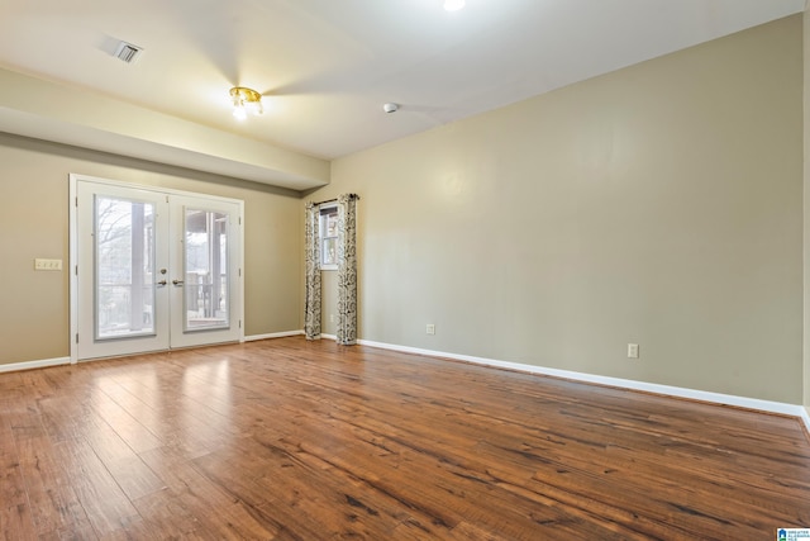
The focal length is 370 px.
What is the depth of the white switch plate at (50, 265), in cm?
421.5
